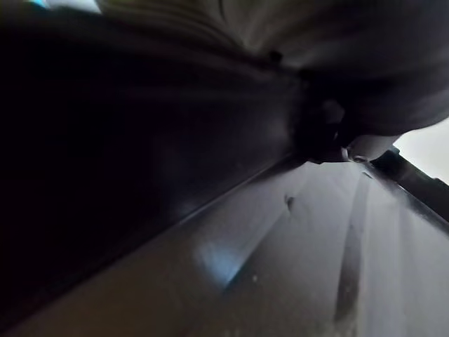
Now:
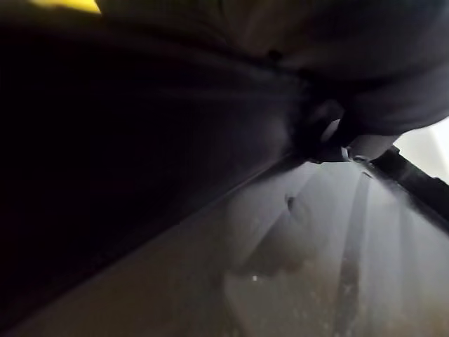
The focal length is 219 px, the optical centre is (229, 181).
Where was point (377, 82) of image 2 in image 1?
on the gripper
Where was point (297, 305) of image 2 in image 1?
moved
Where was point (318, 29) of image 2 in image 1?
on the gripper
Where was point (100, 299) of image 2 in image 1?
on the gripper
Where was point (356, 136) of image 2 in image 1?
on the gripper
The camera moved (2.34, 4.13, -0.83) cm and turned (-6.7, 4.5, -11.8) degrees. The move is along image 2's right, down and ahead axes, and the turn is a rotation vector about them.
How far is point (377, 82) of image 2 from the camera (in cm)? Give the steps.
In image 1: it moves with the camera, so can't triangulate
Estimated depth ~ 7.6 cm
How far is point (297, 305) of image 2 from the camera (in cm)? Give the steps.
In image 1: it moved, so can't triangulate
Estimated depth ~ 7.5 cm
